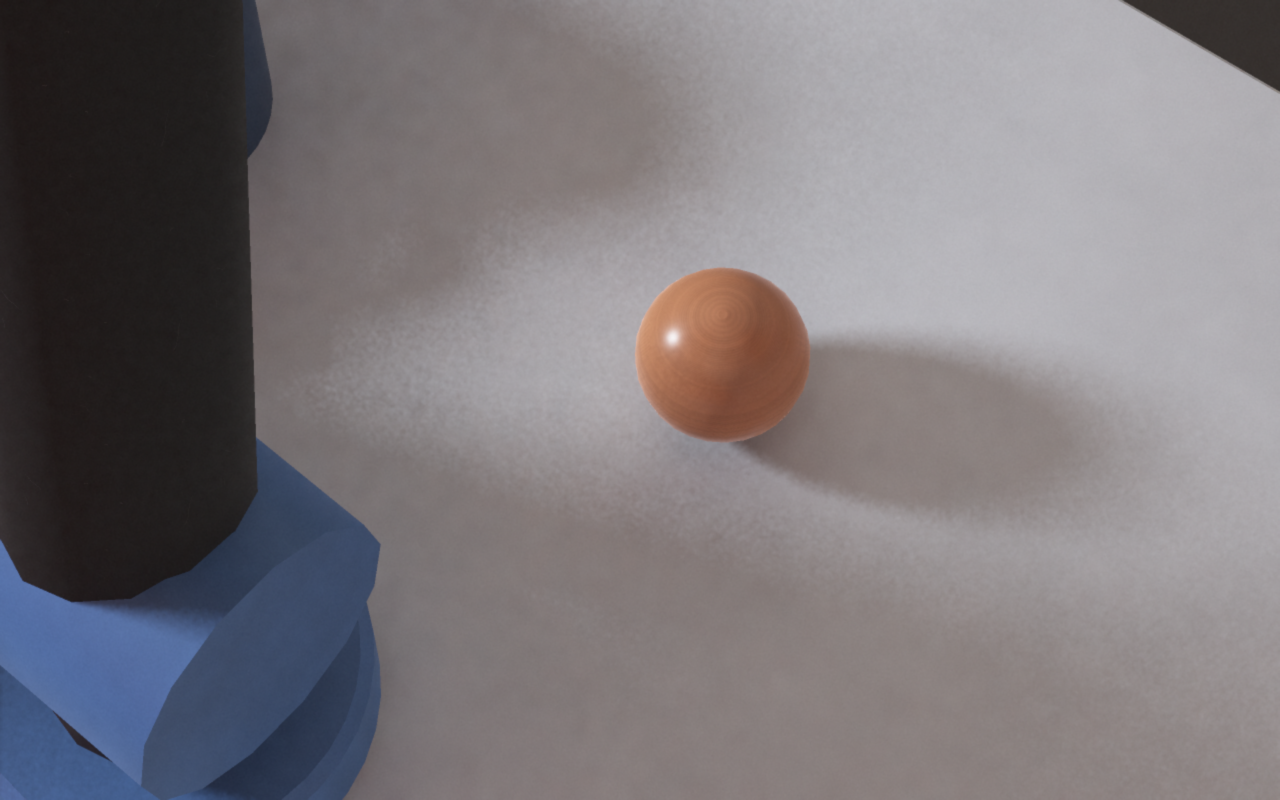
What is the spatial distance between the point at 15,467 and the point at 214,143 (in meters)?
0.15

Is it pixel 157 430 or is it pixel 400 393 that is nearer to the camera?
pixel 157 430

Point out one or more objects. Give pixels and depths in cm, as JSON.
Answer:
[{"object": "ball", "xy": [722, 355], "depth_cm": 124.1}]

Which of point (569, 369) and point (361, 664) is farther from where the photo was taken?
point (569, 369)

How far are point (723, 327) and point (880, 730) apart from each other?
0.449ft

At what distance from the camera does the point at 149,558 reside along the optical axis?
3.534 feet

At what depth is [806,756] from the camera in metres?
1.24

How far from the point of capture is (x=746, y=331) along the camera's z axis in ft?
4.08

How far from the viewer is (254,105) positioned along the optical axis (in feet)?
4.33

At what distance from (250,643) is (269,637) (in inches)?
0.40

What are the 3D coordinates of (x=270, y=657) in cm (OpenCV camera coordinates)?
(-10.7, 7.4, 113.3)

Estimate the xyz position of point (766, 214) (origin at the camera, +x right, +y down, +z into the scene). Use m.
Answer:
(0.043, -0.063, 1.324)

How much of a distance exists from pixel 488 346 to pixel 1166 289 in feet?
0.74

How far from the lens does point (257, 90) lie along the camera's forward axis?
51.86 inches

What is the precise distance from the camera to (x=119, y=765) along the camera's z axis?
1.12 m

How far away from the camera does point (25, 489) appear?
3.466ft

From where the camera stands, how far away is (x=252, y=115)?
1322 mm

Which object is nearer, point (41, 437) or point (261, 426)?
point (41, 437)
